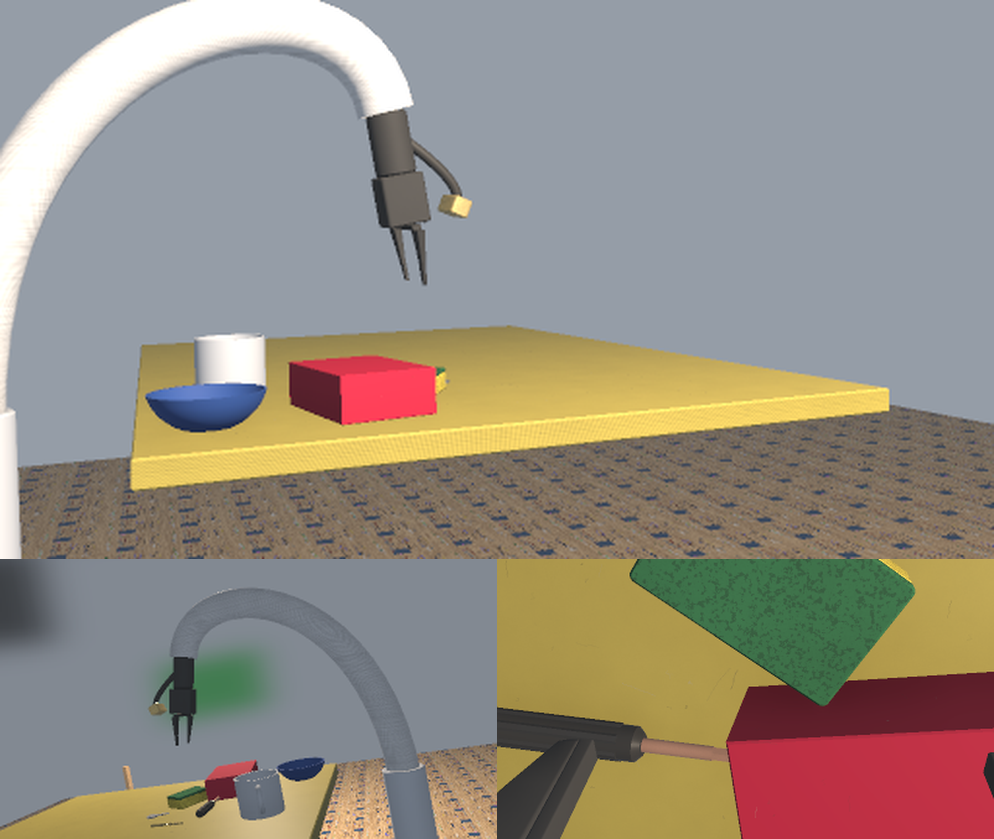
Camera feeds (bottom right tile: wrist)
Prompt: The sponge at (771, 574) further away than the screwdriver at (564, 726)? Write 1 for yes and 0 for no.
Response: 0

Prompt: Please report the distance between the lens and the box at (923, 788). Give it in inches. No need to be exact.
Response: ~8 inches

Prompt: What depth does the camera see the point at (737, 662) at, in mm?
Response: ~247 millimeters

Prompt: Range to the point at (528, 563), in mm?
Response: ~244 millimeters

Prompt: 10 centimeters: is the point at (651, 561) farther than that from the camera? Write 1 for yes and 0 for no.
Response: 1

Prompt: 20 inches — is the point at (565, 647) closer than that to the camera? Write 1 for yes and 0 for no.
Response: 1

